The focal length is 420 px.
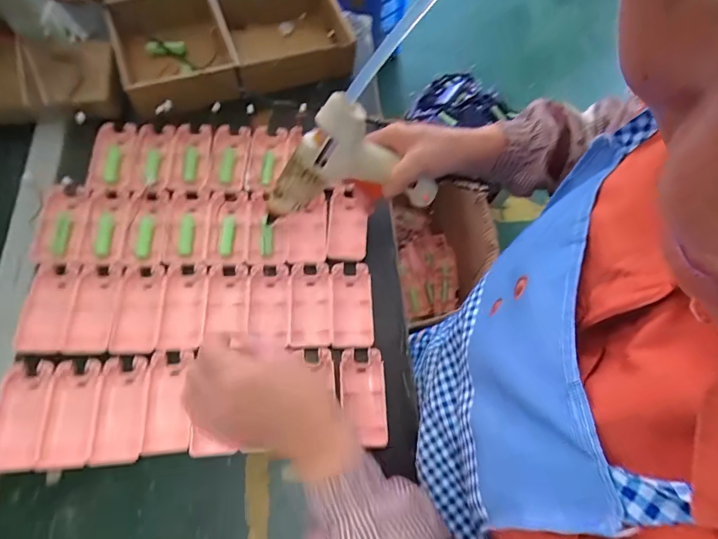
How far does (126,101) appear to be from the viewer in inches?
20.53

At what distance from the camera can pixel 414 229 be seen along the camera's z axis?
1.000 m

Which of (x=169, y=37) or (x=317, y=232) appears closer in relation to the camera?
(x=317, y=232)

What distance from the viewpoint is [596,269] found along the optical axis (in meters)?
0.234

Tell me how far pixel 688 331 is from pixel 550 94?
5.926 feet

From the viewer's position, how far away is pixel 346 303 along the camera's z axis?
0.468 metres

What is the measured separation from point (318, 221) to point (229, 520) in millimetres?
325

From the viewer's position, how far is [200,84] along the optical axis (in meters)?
0.519

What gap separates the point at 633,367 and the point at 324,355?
0.982ft

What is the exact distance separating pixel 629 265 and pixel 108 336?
0.466 m

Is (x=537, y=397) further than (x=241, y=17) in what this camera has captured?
No

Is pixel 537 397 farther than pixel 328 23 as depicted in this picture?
No

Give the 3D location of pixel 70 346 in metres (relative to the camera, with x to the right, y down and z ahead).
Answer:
(-0.295, 0.079, 0.427)

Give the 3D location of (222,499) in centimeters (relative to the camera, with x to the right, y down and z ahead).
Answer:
(-12.9, 21.7, 39.3)

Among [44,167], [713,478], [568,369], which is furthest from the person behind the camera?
[44,167]

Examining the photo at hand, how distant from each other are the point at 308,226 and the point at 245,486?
0.927 feet

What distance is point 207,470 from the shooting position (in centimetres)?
39.6

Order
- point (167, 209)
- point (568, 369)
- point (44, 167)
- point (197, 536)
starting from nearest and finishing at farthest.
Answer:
point (568, 369) → point (197, 536) → point (167, 209) → point (44, 167)

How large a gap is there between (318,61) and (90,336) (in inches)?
16.94

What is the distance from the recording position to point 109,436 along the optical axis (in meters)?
0.391

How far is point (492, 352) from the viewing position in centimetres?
27.3

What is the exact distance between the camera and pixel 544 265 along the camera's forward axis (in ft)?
0.873

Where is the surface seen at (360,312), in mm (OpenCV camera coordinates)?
(2, 47, 462)
